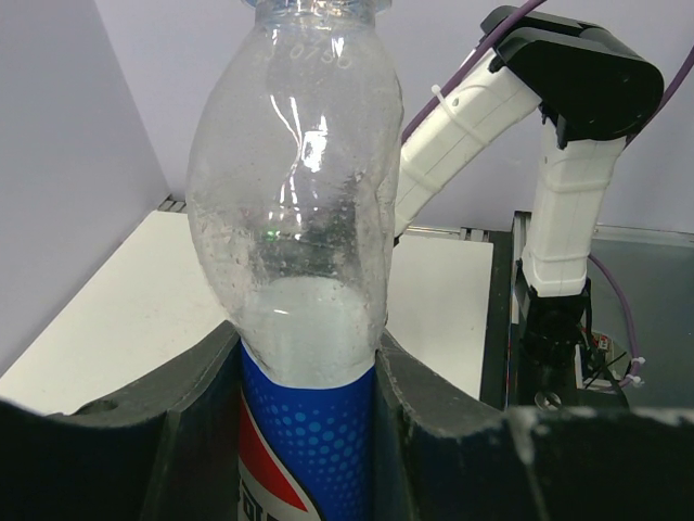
### Distance, the Pepsi bottle near (301, 216) to point (497, 340) (metres)? Answer in JSON.
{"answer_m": 0.634}

### depth from camera for the Pepsi bottle near (301, 216)
Answer in metres. Answer in JSON.
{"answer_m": 0.085}

### Estimate the true distance between point (408, 115) and point (261, 335). Answer in metres. Answer in JSON.
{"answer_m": 0.744}

